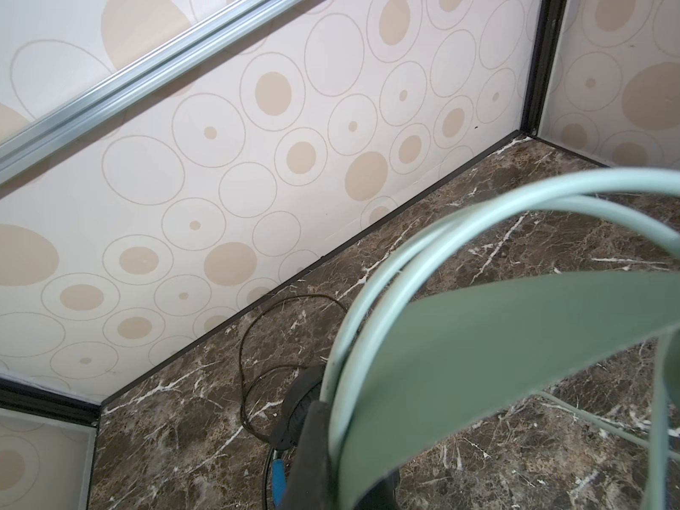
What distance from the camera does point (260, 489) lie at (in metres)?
0.421

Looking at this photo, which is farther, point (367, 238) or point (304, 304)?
point (367, 238)

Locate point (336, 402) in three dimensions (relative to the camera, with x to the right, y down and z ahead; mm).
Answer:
(-1, 36, 74)

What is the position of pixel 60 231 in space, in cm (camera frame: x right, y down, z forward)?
(-41.7, -3.3, 41.6)

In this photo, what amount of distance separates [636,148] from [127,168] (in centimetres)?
89.3

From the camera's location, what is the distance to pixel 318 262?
0.670 meters

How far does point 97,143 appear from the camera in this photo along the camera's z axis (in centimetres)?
37.8

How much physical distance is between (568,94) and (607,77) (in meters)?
0.075

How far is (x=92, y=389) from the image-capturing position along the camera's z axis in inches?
23.87

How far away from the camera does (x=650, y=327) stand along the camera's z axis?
62 millimetres

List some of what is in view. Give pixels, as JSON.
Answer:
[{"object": "black headphones", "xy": [297, 406]}]

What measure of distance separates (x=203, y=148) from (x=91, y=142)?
137 millimetres

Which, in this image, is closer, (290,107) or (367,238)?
(290,107)

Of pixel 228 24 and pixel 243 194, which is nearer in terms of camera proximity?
pixel 228 24

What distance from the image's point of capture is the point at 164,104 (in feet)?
1.269

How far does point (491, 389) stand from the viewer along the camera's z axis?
6.3 centimetres

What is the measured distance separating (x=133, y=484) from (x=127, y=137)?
0.533 m

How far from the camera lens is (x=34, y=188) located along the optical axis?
37.4 centimetres
